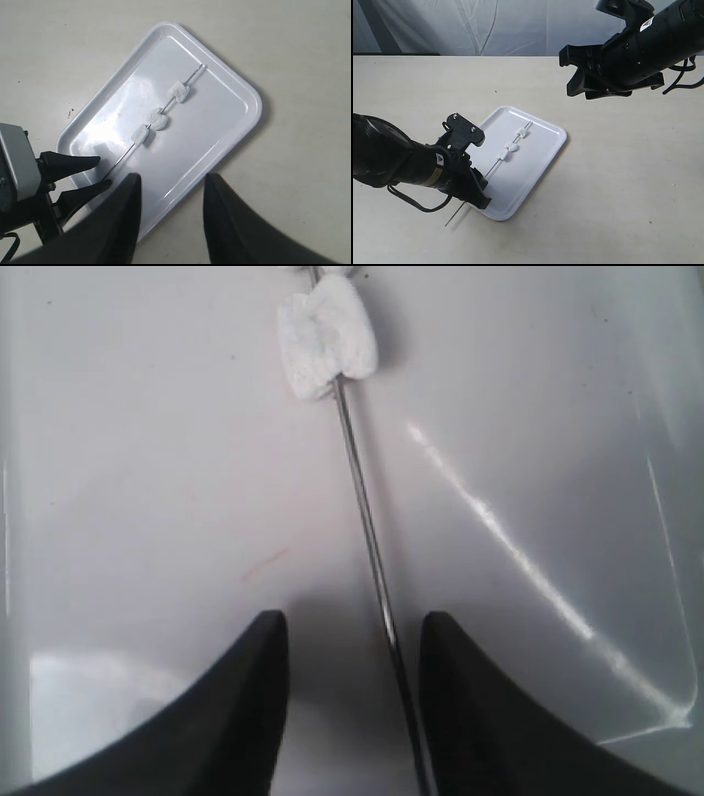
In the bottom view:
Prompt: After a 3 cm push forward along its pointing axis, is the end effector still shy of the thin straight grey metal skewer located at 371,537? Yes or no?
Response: No

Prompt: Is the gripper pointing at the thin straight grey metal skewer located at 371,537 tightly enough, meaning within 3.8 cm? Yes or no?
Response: Yes

